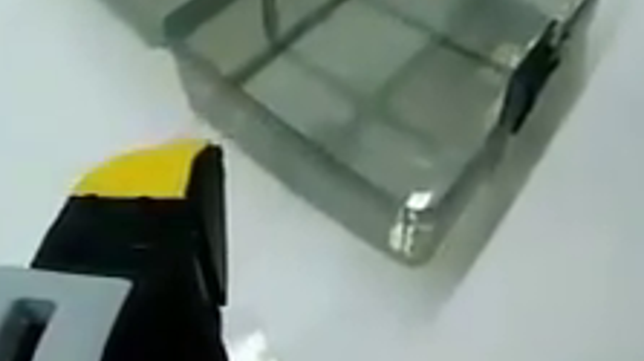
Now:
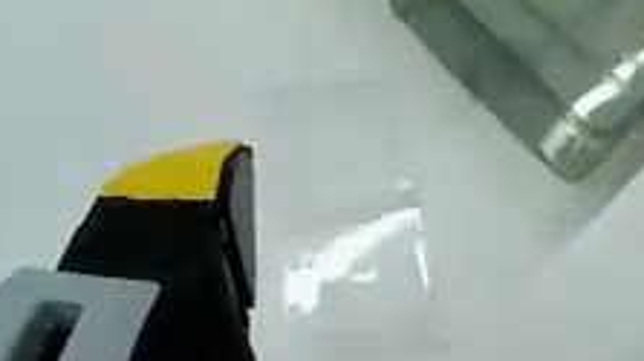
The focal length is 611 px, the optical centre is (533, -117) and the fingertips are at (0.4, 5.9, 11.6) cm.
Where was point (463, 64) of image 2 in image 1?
[272, 157]
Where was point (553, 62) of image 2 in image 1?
[367, 139]
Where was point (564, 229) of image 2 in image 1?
[416, 318]
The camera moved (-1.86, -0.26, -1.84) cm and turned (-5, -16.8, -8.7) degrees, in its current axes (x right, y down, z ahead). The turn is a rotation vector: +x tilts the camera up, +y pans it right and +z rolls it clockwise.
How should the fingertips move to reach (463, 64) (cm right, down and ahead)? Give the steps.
Match in image 1: (272, 157)
Lens distortion: too large to triangulate
Depth ≈ 22.2 cm
Right of the camera ≈ -2.6 cm
Down from the camera ≈ 6.8 cm
Offset = (right, down, depth) − fingertips = (-2.6, 6.8, 22.2) − (0.4, 5.9, 11.6) = (-3.0, 0.9, 10.6) cm
If I closed now, would that point be between the fingertips? no
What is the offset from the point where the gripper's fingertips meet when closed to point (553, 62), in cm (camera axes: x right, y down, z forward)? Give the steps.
Match in image 1: (367, 139)
Lens distortion: too large to triangulate
Depth ≈ 25.1 cm
Right of the camera ≈ 0.8 cm
Down from the camera ≈ 7.6 cm
Offset = (right, down, depth) − fingertips = (0.8, 7.6, 25.1) − (0.4, 5.9, 11.6) = (0.4, 1.7, 13.5) cm
If I closed now, would that point be between the fingertips? no
